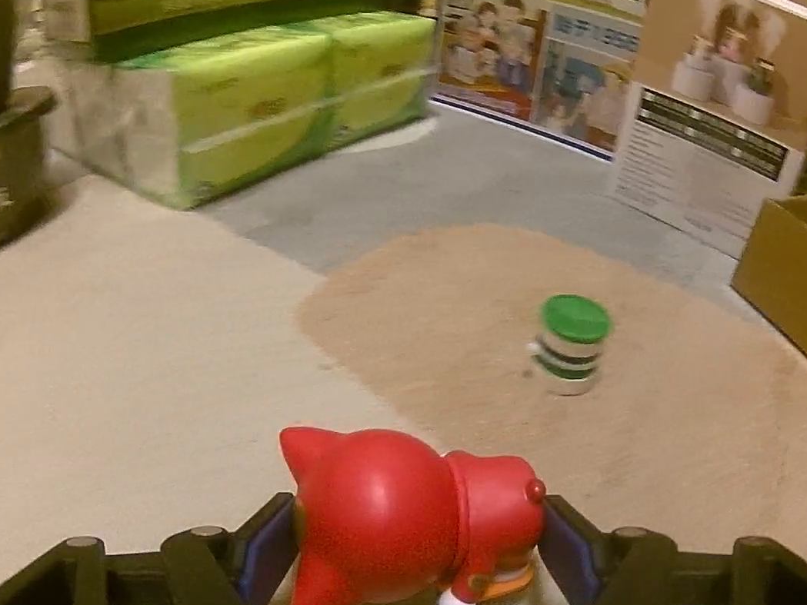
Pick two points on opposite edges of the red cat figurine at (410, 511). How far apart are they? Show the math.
Physical size ≈ 3.8 cm
Edges: (406, 597), (414, 437)
Size in the image = sqrt((414 - 406)^2 + (597 - 437)^2) = 160 px
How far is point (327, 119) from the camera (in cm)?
38.9
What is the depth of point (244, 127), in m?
0.330
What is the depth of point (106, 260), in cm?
29.0
